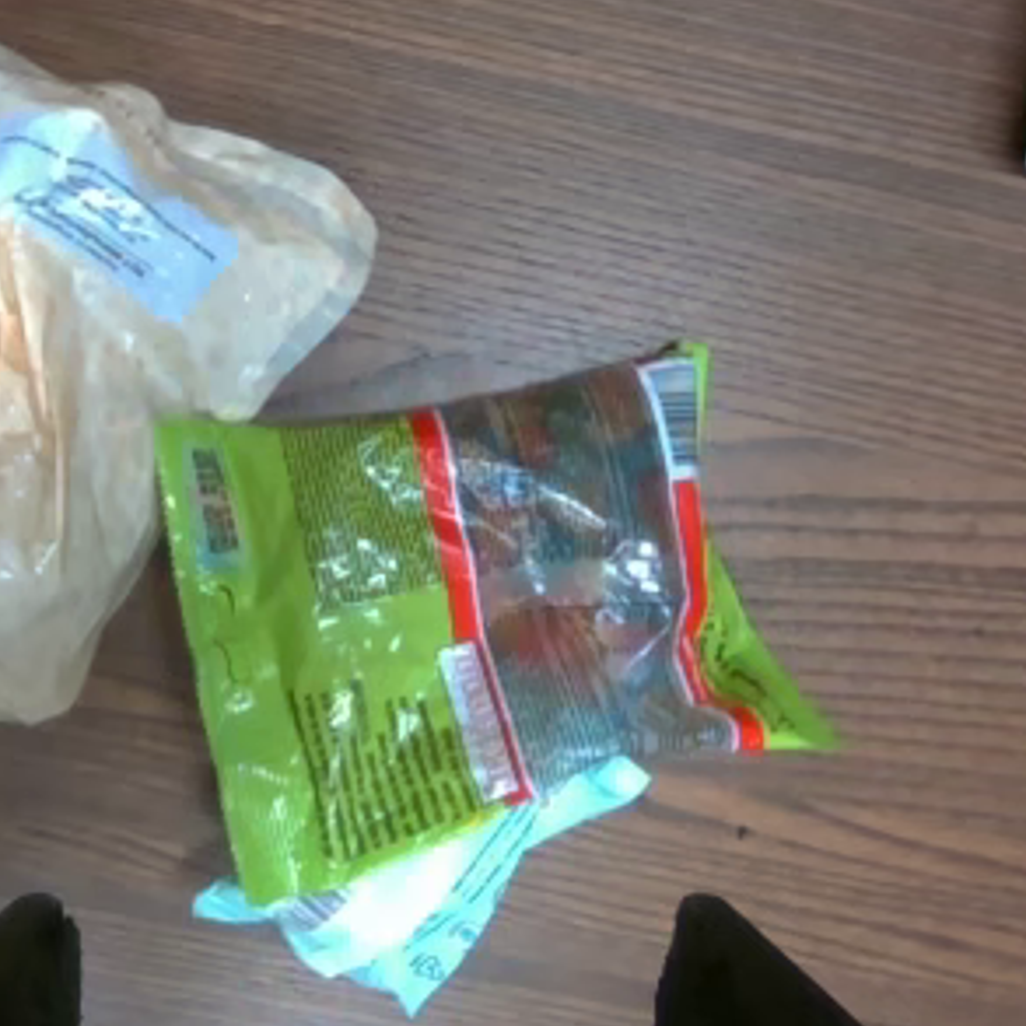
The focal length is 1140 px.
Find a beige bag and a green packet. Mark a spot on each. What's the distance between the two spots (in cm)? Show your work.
Beige bag: at (166, 250), depth ~ 31.1 cm
Green packet: at (470, 628), depth ~ 33.8 cm
Offset across the image ~ 13.6 cm
Depth offset = 33.8 - 31.1 = 2.7 cm
Total distance = sqrt(offset across the image**2 + depth offset**2) = sqrt(13.6**2 + 2.7**2) = 13.9 cm
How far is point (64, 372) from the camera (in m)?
0.309
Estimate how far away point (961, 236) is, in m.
0.372
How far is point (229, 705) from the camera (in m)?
0.330
